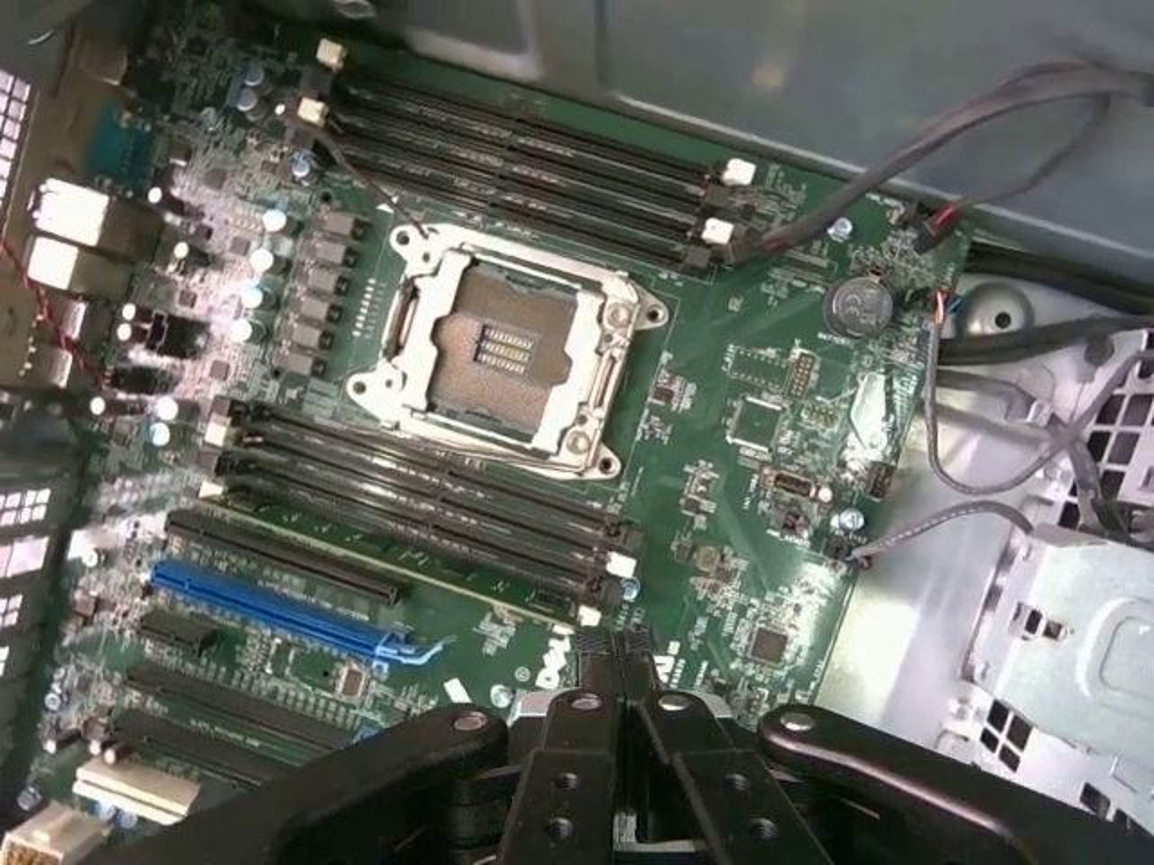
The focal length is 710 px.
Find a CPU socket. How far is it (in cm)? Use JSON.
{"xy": [507, 341], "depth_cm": 25.4}
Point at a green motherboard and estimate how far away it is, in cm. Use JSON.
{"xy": [747, 440], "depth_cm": 25.2}
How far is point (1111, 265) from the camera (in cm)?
24.8
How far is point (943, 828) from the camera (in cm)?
8.3
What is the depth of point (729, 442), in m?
0.252
